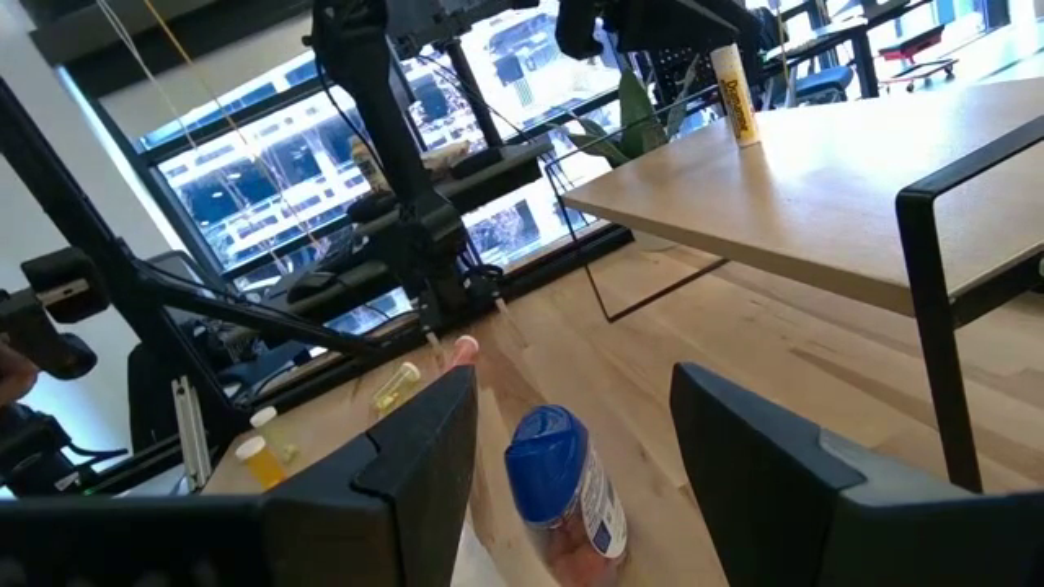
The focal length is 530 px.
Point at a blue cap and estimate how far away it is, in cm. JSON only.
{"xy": [545, 455], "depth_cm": 26.2}
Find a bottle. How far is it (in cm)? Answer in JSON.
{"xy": [566, 499], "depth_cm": 25.6}
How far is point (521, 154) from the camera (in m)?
1.104
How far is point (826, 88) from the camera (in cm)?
259.2
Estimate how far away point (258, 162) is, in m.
2.882
